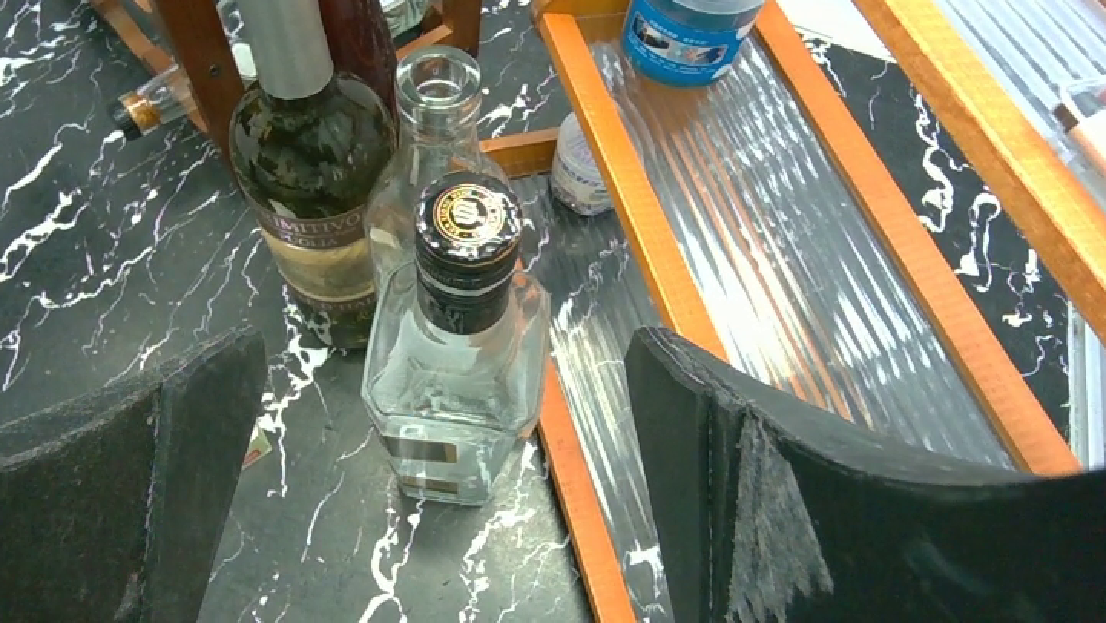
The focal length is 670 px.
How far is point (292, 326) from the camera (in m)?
0.450
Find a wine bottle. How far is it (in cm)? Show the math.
Pixel: (312, 132)
Edge pixels: (231, 149), (370, 87)
Size in the image = √((370 − 231)² + (149 − 87)²) = 152 px
Real size ≈ 6.6 cm
Depth = focal length × real size / size in the image = 670 × 6.6 / 152 = 29.1 cm
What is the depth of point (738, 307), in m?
0.307
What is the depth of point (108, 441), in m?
0.084
